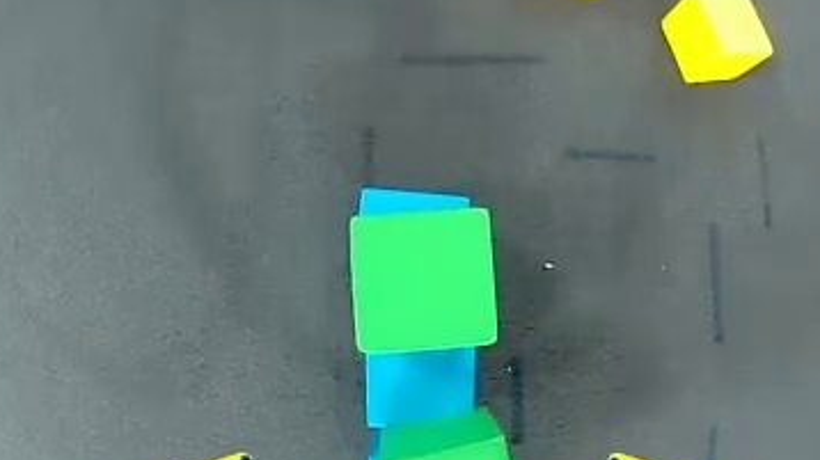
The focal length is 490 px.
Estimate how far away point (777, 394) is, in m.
0.169
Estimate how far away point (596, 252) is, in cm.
16.3
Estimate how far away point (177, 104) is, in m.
0.153
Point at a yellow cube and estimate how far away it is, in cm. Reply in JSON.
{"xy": [715, 33], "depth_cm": 13.8}
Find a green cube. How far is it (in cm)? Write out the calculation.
Position in the image: (420, 264)
Endpoints: (354, 285), (494, 276)
Size in the image = sqrt((494 - 354)^2 + (285 - 276)^2) = 140 px
Physical size ≈ 2.9 cm
Distance from the camera = focal length * physical size / size in the image = 490 * 2.9 / 140 = 10.2 cm
